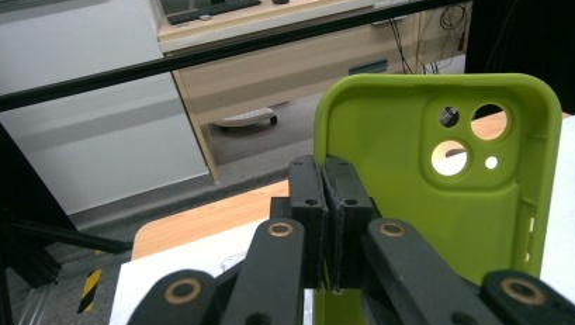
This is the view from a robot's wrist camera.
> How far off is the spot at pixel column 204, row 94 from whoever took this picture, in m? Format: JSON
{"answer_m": 1.385}
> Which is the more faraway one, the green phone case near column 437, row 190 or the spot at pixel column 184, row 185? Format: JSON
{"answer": "spot at pixel column 184, row 185"}
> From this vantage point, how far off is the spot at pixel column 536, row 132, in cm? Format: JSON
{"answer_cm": 9.3}
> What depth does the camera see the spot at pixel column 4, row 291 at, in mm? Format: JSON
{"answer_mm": 1041}
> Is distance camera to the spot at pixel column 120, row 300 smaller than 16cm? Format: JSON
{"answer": false}
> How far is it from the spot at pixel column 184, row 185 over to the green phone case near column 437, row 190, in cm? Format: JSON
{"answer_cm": 154.8}
